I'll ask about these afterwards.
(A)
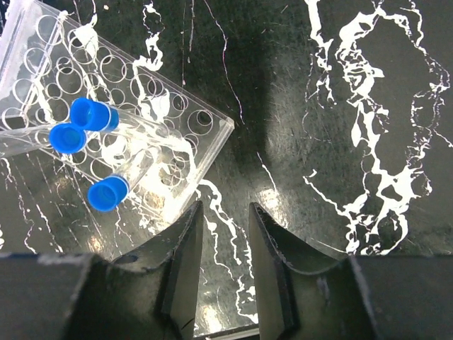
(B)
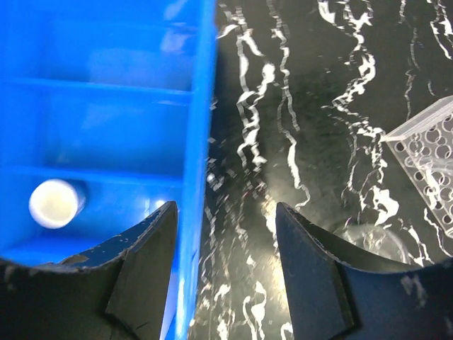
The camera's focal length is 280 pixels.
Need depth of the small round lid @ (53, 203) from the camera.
around 10.9 inches
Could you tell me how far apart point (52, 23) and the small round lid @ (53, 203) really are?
around 7.6 inches
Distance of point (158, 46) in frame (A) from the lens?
around 7.1 inches
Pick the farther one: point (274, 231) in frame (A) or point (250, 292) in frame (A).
point (250, 292) in frame (A)
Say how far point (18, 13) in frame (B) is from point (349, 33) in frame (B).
around 13.0 inches
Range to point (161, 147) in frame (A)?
around 7.8 inches
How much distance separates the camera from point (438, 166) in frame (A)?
around 7.9 inches
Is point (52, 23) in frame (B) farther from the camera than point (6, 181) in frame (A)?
yep
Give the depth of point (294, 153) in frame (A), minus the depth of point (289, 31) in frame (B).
-3.9 inches
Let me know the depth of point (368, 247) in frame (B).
around 12.1 inches
